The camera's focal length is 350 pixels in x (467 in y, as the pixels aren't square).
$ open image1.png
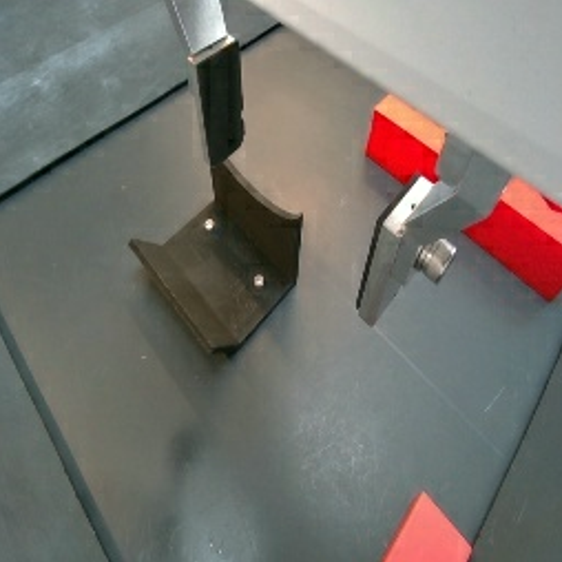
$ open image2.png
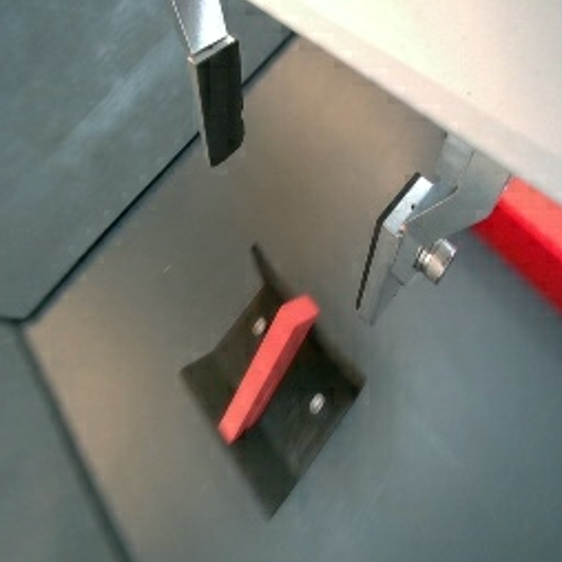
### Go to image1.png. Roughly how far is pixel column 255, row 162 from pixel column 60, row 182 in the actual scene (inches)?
9.0

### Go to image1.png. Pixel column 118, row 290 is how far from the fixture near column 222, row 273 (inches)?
4.1

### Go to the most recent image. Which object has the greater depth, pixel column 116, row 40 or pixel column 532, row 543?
pixel column 116, row 40

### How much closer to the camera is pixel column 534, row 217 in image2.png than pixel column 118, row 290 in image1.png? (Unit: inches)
1.9

